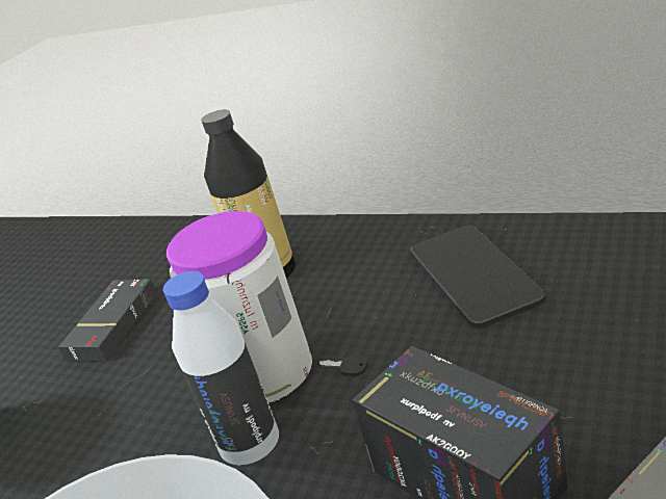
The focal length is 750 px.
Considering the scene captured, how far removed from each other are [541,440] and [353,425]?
0.184 meters

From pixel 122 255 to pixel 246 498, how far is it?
1.654 feet

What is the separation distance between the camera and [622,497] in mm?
449

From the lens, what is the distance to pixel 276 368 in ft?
2.067

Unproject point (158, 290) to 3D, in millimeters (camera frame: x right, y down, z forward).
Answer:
(-200, 47, 856)

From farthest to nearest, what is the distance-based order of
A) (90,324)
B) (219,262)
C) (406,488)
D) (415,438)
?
(90,324) > (219,262) > (406,488) > (415,438)

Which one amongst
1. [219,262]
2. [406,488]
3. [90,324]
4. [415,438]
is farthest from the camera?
[90,324]

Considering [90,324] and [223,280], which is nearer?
[223,280]

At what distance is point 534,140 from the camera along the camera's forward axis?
2592 millimetres

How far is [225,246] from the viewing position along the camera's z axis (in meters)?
0.587

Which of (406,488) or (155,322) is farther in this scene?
(155,322)

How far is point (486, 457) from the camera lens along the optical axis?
451 mm

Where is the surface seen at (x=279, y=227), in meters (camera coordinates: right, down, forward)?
(-0.057, -0.024, 0.793)

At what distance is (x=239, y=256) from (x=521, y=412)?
0.239 m

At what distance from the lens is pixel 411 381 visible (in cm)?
52.2

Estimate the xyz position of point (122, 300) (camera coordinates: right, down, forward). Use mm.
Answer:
(-230, 56, 814)

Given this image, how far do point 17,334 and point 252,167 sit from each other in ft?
1.134

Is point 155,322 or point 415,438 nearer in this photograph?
point 415,438

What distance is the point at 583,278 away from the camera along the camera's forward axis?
694 mm

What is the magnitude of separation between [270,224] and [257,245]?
0.629 ft

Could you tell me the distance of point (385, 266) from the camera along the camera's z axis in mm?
788

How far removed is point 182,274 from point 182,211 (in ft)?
7.496

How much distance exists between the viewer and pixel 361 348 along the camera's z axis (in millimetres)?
684
